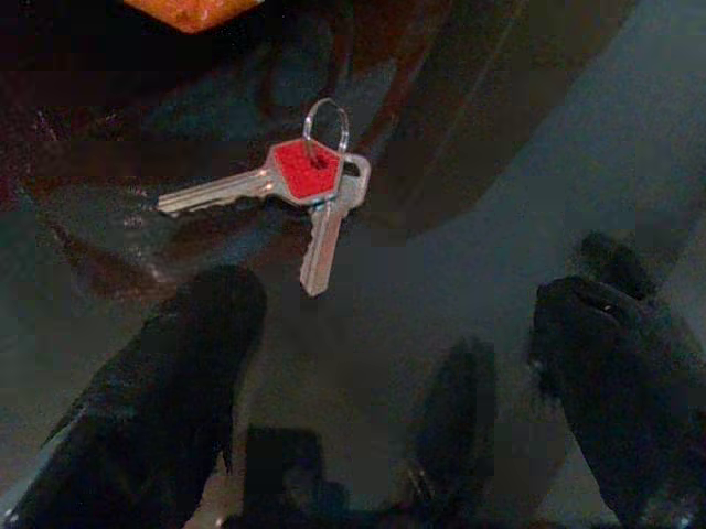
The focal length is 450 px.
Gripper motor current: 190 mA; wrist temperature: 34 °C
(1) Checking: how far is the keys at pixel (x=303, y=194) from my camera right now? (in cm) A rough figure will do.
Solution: 12 cm
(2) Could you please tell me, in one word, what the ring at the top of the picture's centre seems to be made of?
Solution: Metal
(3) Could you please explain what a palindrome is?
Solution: A palindrome is a word or phrase that reads the same forwards and backwards.
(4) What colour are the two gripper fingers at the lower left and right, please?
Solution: Black
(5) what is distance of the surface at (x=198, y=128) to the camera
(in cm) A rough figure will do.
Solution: 13 cm
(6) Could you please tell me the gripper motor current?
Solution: 190 mA
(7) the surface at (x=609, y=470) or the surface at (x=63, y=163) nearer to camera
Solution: the surface at (x=609, y=470)
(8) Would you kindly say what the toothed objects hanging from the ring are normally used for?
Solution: Opening locks
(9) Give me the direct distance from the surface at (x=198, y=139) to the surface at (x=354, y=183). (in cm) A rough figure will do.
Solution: 5 cm
